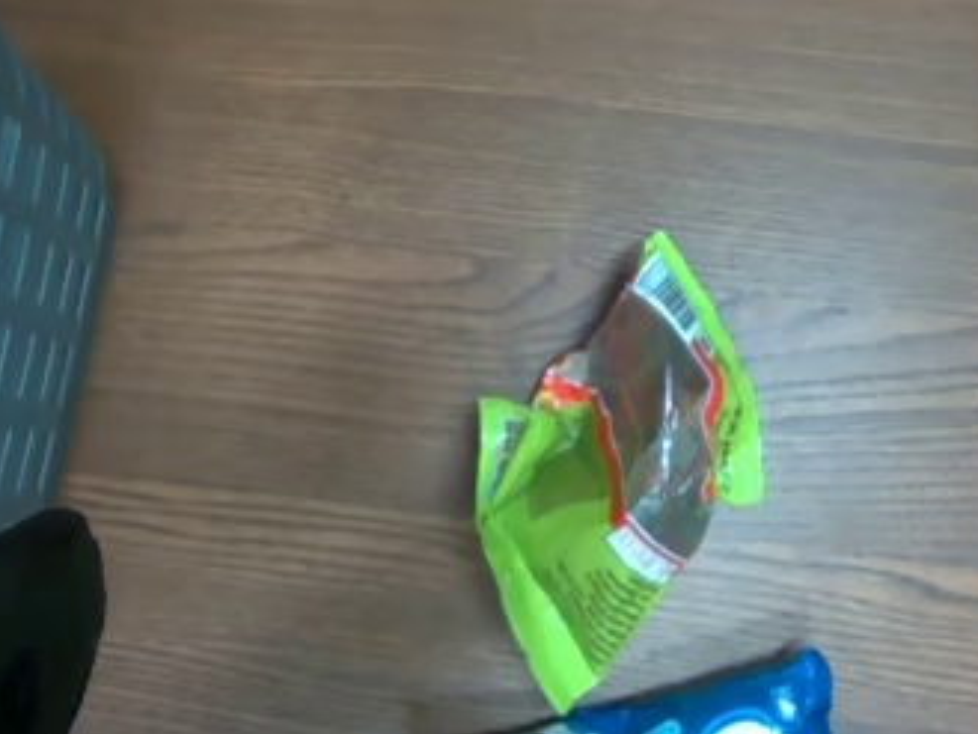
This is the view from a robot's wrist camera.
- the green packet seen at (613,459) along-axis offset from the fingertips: 9.9 in
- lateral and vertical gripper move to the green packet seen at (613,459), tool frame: 0.3 in right / 7.7 in down
